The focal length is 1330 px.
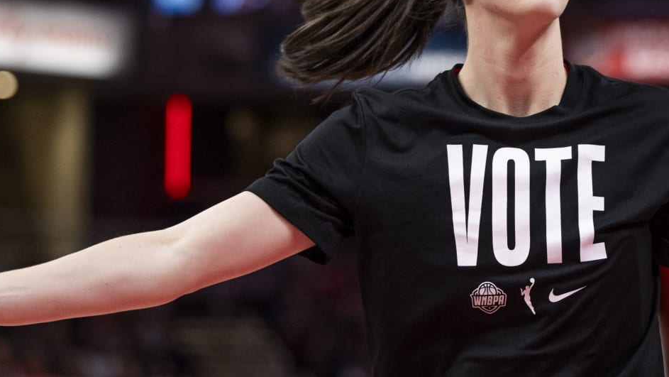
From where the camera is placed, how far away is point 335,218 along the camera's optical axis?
8.47 feet

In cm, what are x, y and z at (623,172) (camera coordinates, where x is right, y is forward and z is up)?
(53, 249, 3)

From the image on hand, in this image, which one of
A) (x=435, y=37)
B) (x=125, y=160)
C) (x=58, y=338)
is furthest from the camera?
(x=125, y=160)

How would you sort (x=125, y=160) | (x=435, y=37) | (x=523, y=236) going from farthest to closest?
(x=125, y=160) > (x=435, y=37) > (x=523, y=236)

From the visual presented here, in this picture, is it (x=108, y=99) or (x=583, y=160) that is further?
(x=108, y=99)

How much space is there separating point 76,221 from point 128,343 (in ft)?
17.2

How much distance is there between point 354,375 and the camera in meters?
15.1

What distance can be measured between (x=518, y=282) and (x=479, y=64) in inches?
18.9

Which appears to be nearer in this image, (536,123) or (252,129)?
(536,123)

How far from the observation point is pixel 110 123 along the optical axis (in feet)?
66.9

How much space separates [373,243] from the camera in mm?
2532

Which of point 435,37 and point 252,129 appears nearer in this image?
point 435,37

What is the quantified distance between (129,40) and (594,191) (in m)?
16.4

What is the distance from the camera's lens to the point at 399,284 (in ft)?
8.18

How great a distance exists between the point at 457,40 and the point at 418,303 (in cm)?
1604

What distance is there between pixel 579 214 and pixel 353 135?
46cm

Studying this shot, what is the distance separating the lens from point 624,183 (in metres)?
2.48

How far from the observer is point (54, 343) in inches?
559

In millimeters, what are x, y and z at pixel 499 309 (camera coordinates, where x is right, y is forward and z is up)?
(297, 2430, -218)

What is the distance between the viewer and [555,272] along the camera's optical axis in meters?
2.42

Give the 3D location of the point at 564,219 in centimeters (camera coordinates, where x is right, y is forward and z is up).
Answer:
(42, 246, -6)

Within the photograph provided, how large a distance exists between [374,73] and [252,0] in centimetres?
1704

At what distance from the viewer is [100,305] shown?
253 centimetres
